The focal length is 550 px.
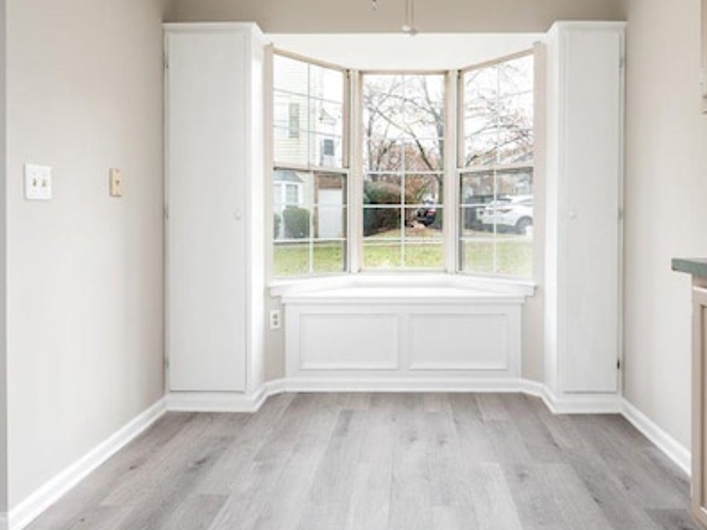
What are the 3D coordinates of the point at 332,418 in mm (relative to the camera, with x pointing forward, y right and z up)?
(3254, -110, -861)

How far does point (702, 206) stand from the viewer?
7.55 ft

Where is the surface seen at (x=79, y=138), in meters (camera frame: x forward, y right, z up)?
(2.53, -1.21, 0.57)

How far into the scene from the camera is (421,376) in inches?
145

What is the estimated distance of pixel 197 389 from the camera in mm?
3459

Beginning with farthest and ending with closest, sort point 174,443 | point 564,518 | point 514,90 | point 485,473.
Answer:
point 514,90 → point 174,443 → point 485,473 → point 564,518

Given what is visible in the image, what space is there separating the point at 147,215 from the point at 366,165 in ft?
5.31

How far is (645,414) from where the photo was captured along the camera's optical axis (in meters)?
2.91

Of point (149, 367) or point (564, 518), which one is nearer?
point (564, 518)

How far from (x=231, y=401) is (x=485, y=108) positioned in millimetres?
2593

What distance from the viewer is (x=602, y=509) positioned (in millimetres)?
2161

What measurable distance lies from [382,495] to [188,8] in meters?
3.06

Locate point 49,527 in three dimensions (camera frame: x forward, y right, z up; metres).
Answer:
(2.23, -1.11, -0.95)

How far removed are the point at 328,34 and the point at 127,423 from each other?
2.50 metres

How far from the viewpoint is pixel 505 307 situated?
11.8 feet

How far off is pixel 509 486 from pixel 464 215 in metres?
2.11

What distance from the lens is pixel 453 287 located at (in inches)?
157

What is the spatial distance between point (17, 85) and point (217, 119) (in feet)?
4.23

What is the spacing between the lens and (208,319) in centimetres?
341

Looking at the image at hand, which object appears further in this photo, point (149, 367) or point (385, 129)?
point (385, 129)

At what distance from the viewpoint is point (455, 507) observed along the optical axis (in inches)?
87.4

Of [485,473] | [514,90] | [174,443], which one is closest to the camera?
[485,473]

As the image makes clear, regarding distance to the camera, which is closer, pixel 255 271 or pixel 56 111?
pixel 56 111
